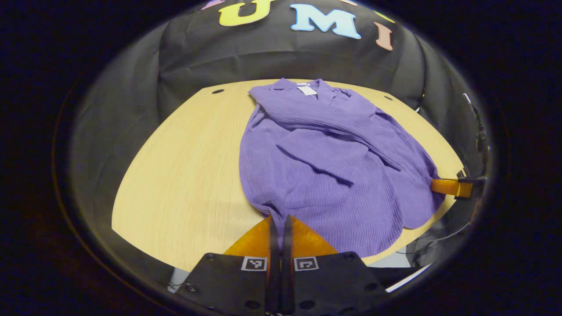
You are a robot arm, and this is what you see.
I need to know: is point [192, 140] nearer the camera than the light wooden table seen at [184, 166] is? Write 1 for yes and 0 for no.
0
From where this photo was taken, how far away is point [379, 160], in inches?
I'd say 8 inches.
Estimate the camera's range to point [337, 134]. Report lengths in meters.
It's 0.24 meters away.
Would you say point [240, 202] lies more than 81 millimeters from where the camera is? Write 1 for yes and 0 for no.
1
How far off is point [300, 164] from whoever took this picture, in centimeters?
I'd say 22 centimeters.
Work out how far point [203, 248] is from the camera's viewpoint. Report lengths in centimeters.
Somewhere near 12 centimeters.
